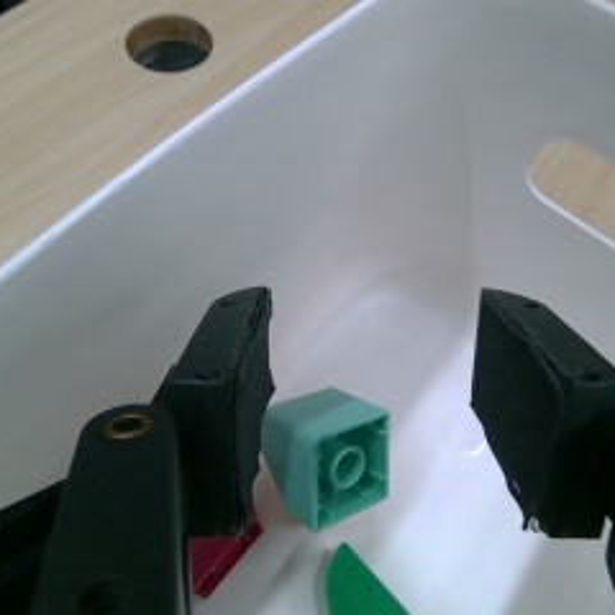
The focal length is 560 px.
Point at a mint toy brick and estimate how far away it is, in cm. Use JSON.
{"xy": [326, 429], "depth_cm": 16.8}
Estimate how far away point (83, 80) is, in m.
0.304
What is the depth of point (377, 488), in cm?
18.1
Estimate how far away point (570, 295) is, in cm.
20.3
